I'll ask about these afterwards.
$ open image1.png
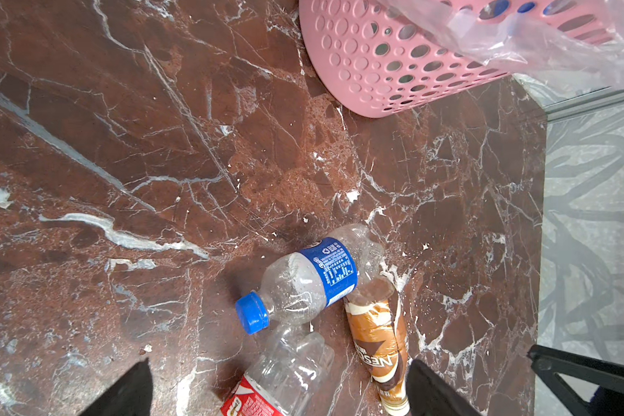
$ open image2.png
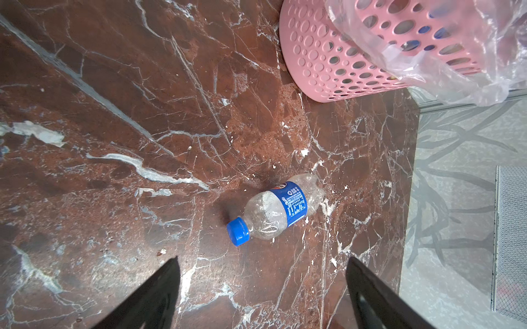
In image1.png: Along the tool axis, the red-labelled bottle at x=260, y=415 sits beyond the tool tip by 70 mm.
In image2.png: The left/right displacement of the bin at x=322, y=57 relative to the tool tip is 88 mm right.
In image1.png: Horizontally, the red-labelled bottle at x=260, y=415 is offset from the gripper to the left.
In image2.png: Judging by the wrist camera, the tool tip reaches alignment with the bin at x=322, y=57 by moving up.
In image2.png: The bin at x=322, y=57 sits 261 mm from the camera.
